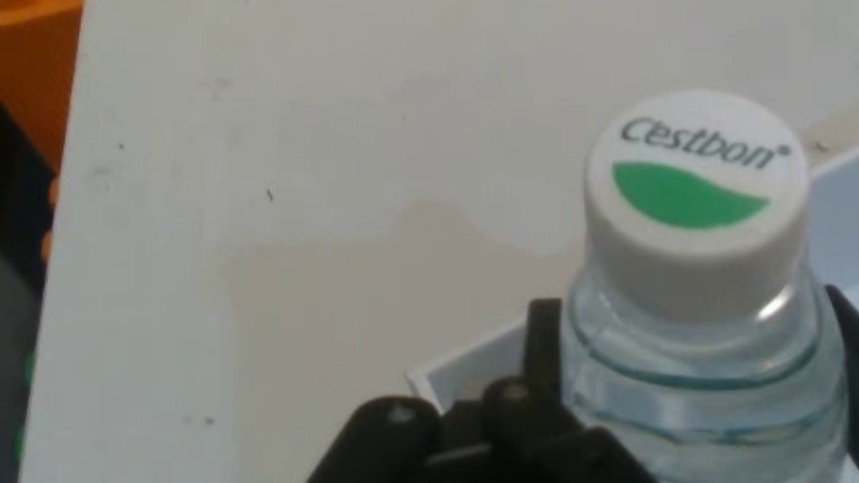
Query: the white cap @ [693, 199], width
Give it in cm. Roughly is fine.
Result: 3
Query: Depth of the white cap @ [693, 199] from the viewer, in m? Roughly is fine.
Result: 0.14
